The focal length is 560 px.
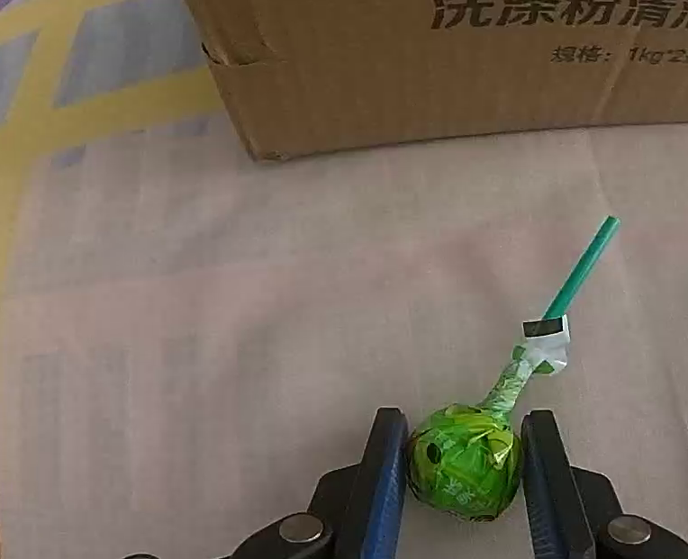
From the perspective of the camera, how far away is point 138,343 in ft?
0.47

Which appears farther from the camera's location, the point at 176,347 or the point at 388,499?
the point at 176,347

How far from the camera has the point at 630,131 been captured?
0.15 meters

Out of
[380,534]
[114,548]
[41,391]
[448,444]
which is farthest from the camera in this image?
[41,391]

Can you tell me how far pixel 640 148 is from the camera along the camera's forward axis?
0.481 ft

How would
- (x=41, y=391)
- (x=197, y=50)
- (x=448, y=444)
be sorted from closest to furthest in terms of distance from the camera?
1. (x=448, y=444)
2. (x=41, y=391)
3. (x=197, y=50)

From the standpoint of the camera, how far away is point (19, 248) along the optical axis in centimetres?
16.5

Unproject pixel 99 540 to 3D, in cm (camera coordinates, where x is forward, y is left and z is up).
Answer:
(12.5, 6.8, -6.6)

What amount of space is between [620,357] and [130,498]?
130 mm

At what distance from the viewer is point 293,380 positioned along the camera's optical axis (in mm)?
135

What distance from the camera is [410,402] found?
128 mm

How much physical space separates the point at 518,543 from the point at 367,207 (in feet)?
0.31

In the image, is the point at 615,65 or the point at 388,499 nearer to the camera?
the point at 388,499

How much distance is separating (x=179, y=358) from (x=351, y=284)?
0.163ft

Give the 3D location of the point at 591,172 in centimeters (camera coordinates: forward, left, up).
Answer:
(14.6, -7.0, 3.1)

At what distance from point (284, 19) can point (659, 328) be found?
0.12 m

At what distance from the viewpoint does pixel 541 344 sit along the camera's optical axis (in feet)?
0.36

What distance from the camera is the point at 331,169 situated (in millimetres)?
157

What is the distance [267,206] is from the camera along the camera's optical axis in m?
0.15

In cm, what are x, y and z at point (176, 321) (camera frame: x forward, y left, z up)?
(14.6, 4.6, -1.1)

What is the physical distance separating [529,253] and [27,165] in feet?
0.58

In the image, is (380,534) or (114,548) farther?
(114,548)

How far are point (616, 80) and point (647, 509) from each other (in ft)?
0.36
